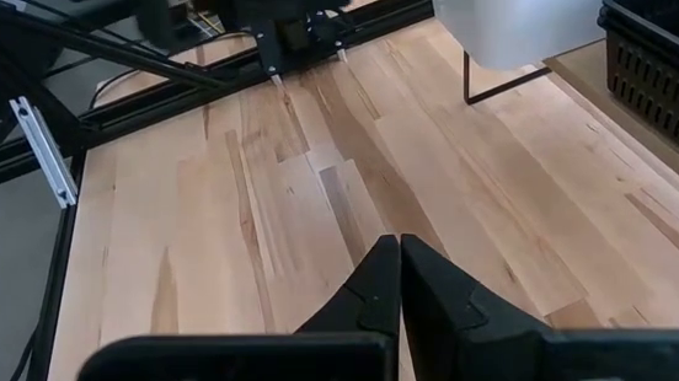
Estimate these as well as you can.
What's the distance to the spot at pixel (437, 284) from the camera position?
a: 7.4 cm b: 4.2 cm c: 13.2 cm
a
Which is closer to the camera if you compare the spot at pixel (357, 31) and the spot at pixel (453, 74)?
a: the spot at pixel (357, 31) b: the spot at pixel (453, 74)
b
Along the viewing direction, how far away is the spot at pixel (89, 342)?
a: 163.3 cm b: 41.8 cm c: 65.9 cm d: 103.7 cm
b
Which object lies further away from the lens, the spot at pixel (412, 22) or the spot at pixel (31, 241)?
a: the spot at pixel (31, 241) b: the spot at pixel (412, 22)
b
The spot at pixel (450, 209) is how far from the camera?
a: 25.3 cm b: 40.7 cm
b
